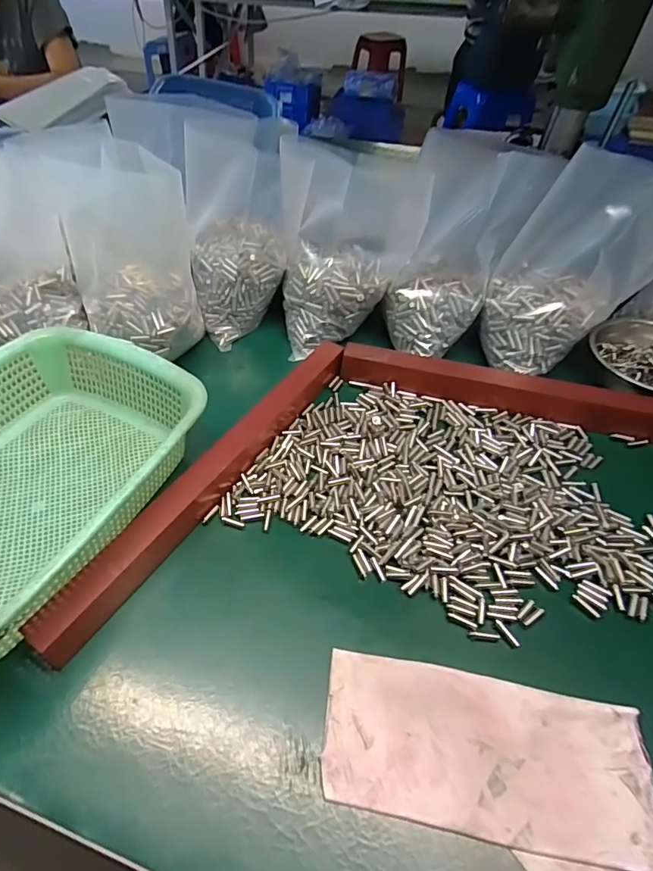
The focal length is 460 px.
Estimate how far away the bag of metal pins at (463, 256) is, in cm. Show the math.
Edge pixels: (512, 144), (393, 348)
Physical size ≈ 25.1 cm
Size in the image = √((512 - 393)² + (348 - 144)²) = 236 px
Depth = focal length · physical size / size in the image = 460 · 25.1 / 236 = 48.9 cm
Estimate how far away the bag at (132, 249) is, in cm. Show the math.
Edge pixels: (113, 137), (146, 350)
Physical size ≈ 22.8 cm
Size in the image = √((146 - 113)² + (350 - 137)²) = 216 px
Depth = focal length · physical size / size in the image = 460 · 22.8 / 216 = 48.6 cm
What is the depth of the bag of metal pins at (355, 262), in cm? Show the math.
Edge pixels: (301, 136), (301, 360)
Physical size ≈ 25.6 cm
Size in the image = 360 - 136 = 224 px
Depth = focal length · physical size / size in the image = 460 · 25.6 / 224 = 52.6 cm
